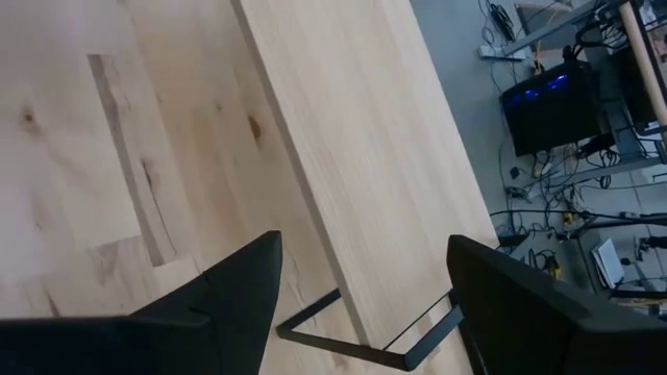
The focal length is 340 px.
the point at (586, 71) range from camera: 1.73 m
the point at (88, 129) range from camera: 0.28 m
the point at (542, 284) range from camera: 0.07 m
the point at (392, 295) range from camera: 0.25 m
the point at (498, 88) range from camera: 2.34 m
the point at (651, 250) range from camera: 2.72 m
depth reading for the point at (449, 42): 2.10 m
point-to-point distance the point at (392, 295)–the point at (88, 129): 0.29 m
